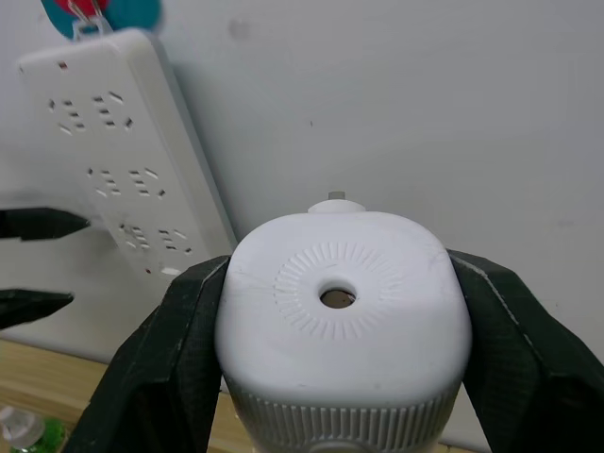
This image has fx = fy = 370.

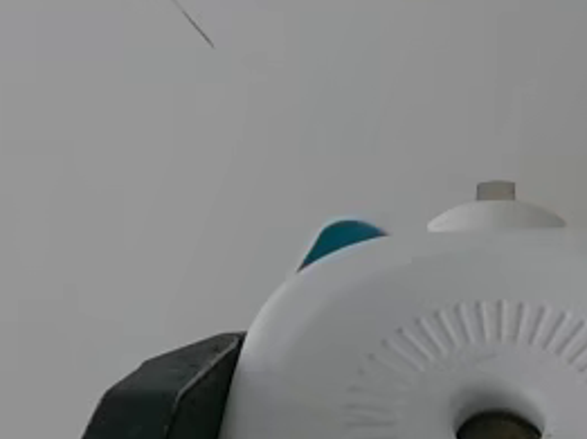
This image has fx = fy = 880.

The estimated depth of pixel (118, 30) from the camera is 11.1 inches.
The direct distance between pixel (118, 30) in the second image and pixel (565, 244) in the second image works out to 8.4 inches.
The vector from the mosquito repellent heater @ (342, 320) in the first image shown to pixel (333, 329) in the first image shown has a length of 0.1 inches.
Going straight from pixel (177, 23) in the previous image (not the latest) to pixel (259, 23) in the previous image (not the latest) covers 1.6 inches.
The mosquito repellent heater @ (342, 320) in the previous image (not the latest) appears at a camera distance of 3.0 inches.
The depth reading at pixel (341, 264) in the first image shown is 3.4 inches.
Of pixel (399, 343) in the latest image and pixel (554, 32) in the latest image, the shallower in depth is pixel (399, 343) in the latest image.
